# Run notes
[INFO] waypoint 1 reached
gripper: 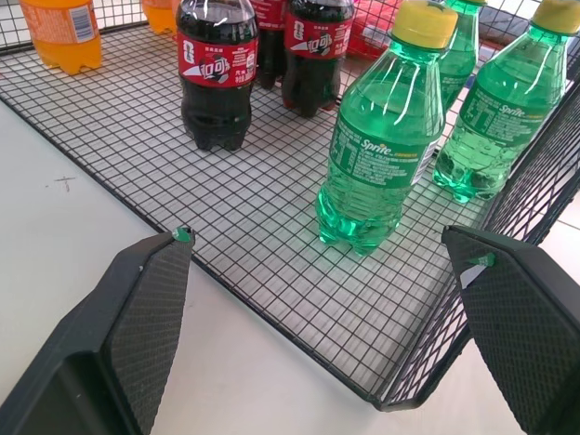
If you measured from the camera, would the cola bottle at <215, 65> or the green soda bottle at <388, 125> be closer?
the green soda bottle
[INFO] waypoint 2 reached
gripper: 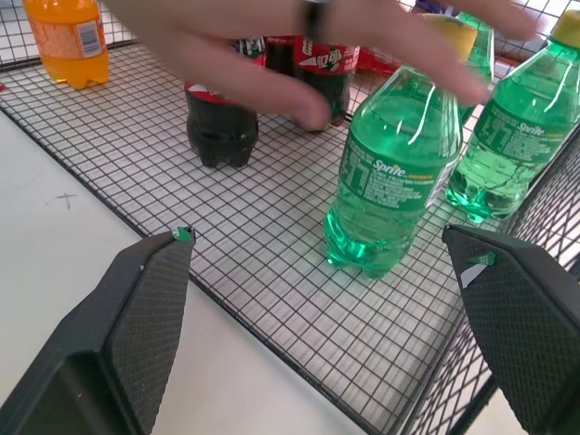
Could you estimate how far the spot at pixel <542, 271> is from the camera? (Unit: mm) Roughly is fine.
about 67 millimetres
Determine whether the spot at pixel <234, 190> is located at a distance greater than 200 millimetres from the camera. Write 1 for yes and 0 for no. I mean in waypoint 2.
1
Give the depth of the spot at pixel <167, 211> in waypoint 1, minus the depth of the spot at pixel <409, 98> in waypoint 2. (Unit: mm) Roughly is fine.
94 millimetres
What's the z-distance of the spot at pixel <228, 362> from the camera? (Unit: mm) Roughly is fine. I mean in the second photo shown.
about 209 millimetres
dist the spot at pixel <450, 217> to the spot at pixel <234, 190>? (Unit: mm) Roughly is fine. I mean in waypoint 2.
about 192 millimetres
